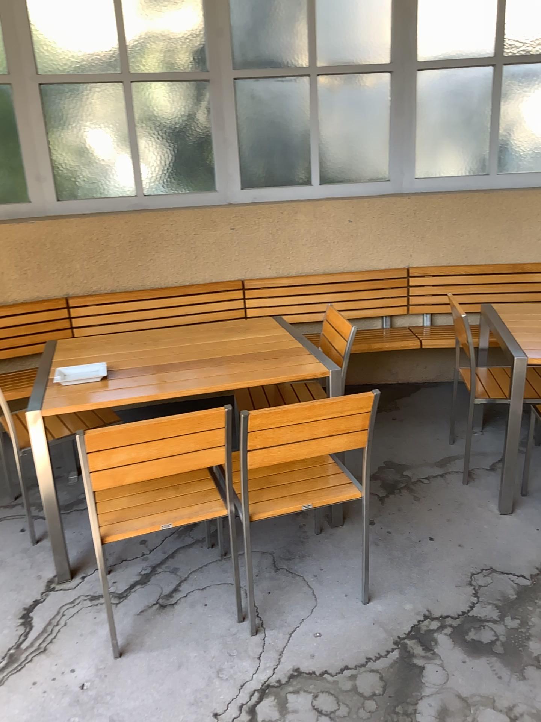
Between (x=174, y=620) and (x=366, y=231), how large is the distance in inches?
105

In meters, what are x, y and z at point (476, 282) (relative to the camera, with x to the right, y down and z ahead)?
(1.35, -0.46, 3.91)

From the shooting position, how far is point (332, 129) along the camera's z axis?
3.86 m

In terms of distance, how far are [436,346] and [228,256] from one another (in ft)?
4.68

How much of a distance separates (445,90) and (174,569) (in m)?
3.23

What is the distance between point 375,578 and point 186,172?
106 inches

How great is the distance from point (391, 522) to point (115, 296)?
2144 mm

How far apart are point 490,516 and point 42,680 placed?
1.88 metres

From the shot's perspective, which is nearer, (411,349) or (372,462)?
(372,462)

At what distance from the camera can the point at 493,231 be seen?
387 cm

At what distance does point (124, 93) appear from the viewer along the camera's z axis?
3578mm

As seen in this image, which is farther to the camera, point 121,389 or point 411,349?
point 411,349

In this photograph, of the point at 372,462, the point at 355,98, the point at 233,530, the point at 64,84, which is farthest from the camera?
the point at 355,98

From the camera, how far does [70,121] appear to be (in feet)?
11.7

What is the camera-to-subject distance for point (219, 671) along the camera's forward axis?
6.29 feet

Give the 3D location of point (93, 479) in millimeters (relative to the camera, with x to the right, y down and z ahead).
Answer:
(-521, 373, 1774)

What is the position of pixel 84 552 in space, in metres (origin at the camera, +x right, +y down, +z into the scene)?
(-0.74, 0.80, 2.39)

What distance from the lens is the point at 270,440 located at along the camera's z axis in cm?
183

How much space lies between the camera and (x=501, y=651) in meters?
1.95

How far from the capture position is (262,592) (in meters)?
2.24

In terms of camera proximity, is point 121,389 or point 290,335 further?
point 290,335

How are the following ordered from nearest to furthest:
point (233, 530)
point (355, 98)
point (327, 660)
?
point (327, 660)
point (233, 530)
point (355, 98)

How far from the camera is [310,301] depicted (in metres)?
3.96
